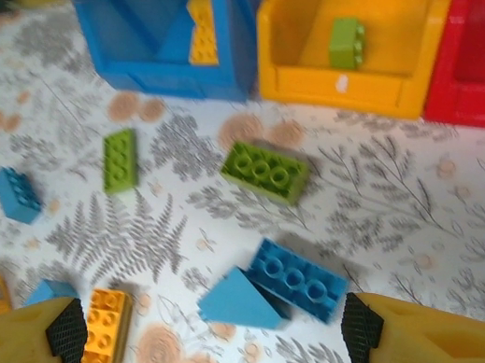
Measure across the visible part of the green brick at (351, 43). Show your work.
Physical size ~ 2.6 cm
Opposite edges: (330, 43), (363, 43)
Size in the image = 363 - 330 = 33 px
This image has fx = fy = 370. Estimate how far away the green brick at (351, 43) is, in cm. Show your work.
Depth = focal length * physical size / size in the image = 370 * 2.6 / 33 = 29.2 cm
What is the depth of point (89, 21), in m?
0.321
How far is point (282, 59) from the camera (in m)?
0.301
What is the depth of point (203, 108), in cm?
35.7
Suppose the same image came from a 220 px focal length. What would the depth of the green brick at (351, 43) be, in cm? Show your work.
Depth = focal length * physical size / size in the image = 220 * 2.6 / 33 = 17.3 cm
